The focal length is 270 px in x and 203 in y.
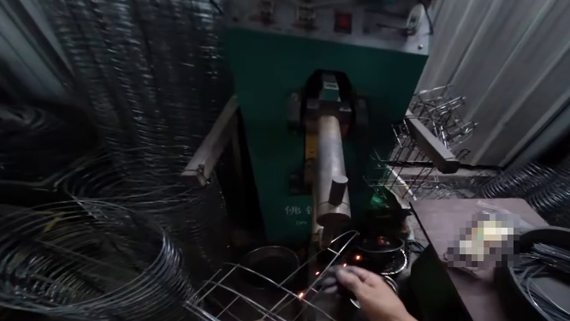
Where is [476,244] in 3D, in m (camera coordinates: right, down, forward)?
(0.472, 0.270, 0.551)

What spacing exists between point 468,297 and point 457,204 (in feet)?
1.246

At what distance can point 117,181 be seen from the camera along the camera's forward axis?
2.702 feet

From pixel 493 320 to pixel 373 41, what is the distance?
75.6cm

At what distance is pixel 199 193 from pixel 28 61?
0.950 metres

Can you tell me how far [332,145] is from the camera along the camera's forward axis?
42.6cm

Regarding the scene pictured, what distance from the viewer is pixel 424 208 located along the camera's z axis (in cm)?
72.5

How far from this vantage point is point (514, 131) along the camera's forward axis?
126.7 cm

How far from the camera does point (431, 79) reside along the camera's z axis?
1127 millimetres

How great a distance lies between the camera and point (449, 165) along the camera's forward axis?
38.7cm

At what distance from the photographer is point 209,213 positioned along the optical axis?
0.787 m

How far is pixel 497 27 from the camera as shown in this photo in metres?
0.971

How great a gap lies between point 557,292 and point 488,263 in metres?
0.169

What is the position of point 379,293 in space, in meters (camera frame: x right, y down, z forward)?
(0.119, 0.229, 0.305)

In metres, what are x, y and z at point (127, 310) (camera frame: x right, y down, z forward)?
(-0.289, 0.376, 0.548)

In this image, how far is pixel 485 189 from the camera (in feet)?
3.860
